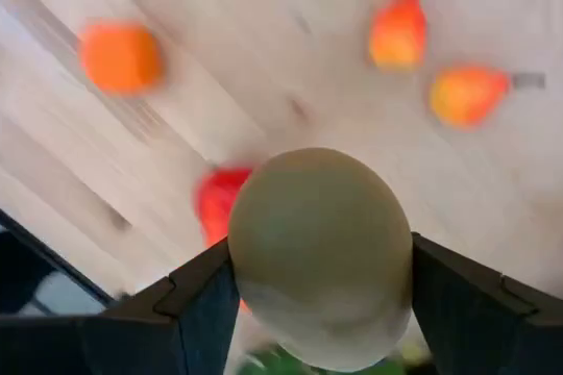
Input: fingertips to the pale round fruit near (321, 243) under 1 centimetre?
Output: no
